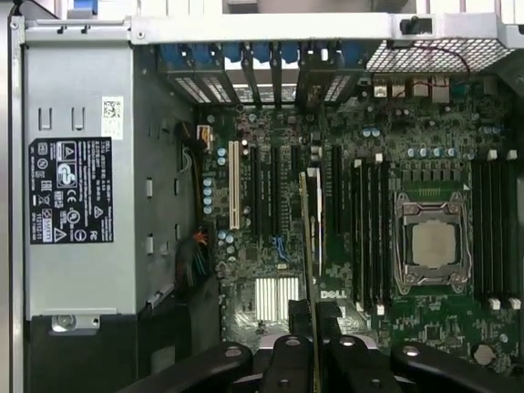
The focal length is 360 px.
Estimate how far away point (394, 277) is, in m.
0.366
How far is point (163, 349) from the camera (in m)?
0.231
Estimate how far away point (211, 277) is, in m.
0.322
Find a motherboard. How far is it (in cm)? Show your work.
Location: (246, 270)
Edges: (209, 239), (514, 224)
Apparent size = √((514 - 209)² + (239 - 224)²) = 305 px
Real size ≈ 31.1 cm
Distance from the camera = focal length · real size / apparent size = 360 · 31.1 / 305 = 36.7 cm
